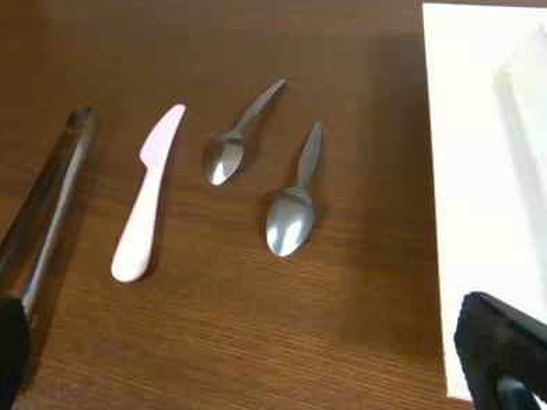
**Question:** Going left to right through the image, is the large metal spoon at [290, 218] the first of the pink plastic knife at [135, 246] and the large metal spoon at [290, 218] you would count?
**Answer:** no

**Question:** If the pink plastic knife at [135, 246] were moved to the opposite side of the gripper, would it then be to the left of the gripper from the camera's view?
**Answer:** no

